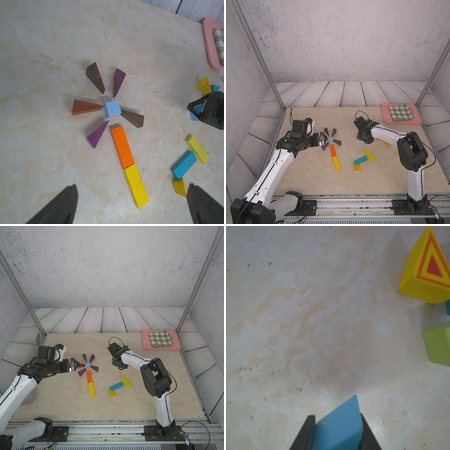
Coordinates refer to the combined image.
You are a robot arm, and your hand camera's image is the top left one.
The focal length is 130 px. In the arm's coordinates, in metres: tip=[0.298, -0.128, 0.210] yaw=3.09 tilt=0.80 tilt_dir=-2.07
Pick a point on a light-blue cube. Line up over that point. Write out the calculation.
Light-blue cube: at (112, 109)
Spot straight below the gripper: (92, 165)
Error right in the picture: about 0.032 m
Error up in the picture: about 0.111 m
Picture right, in the arm's axes = (cos(yaw), sin(yaw)) = (cos(3.09), sin(3.09)) = (-0.999, 0.052)
Picture up, in the arm's axes = (-sin(yaw), cos(yaw)) = (-0.052, -0.999)
Move = error right * picture right + error up * picture up = 0.032 * (-0.999, 0.052) + 0.111 * (-0.052, -0.999) = (-0.038, -0.109) m
Target = tip + move = (0.298, -0.128) + (-0.038, -0.109) = (0.260, -0.237) m
Length of the move = sqrt((-0.038)^2 + (-0.109)^2) = 0.115 m
Lined up already (within 0.02 m)? 0.115 >= 0.02, so no
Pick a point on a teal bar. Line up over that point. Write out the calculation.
Teal bar: at (183, 165)
Spot straight below the gripper: (92, 165)
Error right in the picture: about 0.242 m
Error up in the picture: about -0.011 m
Picture right, in the arm's axes = (cos(yaw), sin(yaw)) = (cos(3.09), sin(3.09)) = (-0.999, 0.052)
Picture up, in the arm's axes = (-sin(yaw), cos(yaw)) = (-0.052, -0.999)
Move = error right * picture right + error up * picture up = 0.242 * (-0.999, 0.052) + (-0.011) * (-0.052, -0.999) = (-0.241, 0.024) m
Target = tip + move = (0.298, -0.128) + (-0.241, 0.024) = (0.057, -0.104) m
Length of the move = sqrt((-0.241)^2 + 0.024^2) = 0.242 m
Lined up already (within 0.02 m)? 0.242 >= 0.02, so no
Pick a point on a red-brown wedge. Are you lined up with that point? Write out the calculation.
Red-brown wedge: at (85, 107)
Spot straight below the gripper: (92, 165)
Error right in the picture: about -0.026 m
Error up in the picture: about 0.109 m
Picture right, in the arm's axes = (cos(yaw), sin(yaw)) = (cos(3.09), sin(3.09)) = (-0.999, 0.052)
Picture up, in the arm's axes = (-sin(yaw), cos(yaw)) = (-0.052, -0.999)
Move = error right * picture right + error up * picture up = -0.026 * (-0.999, 0.052) + 0.109 * (-0.052, -0.999) = (0.020, -0.110) m
Target = tip + move = (0.298, -0.128) + (0.020, -0.110) = (0.318, -0.238) m
Length of the move = sqrt(0.020^2 + (-0.110)^2) = 0.112 m
Lined up (within 0.02 m)? 0.112 >= 0.02, so no
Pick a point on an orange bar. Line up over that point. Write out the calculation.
Orange bar: at (122, 146)
Spot straight below the gripper: (92, 165)
Error right in the picture: about 0.063 m
Error up in the picture: about 0.035 m
Picture right, in the arm's axes = (cos(yaw), sin(yaw)) = (cos(3.09), sin(3.09)) = (-0.999, 0.052)
Picture up, in the arm's axes = (-sin(yaw), cos(yaw)) = (-0.052, -0.999)
Move = error right * picture right + error up * picture up = 0.063 * (-0.999, 0.052) + 0.035 * (-0.052, -0.999) = (-0.065, -0.032) m
Target = tip + move = (0.298, -0.128) + (-0.065, -0.032) = (0.233, -0.160) m
Length of the move = sqrt((-0.065)^2 + (-0.032)^2) = 0.072 m
Lined up already (within 0.02 m)? 0.072 >= 0.02, so no
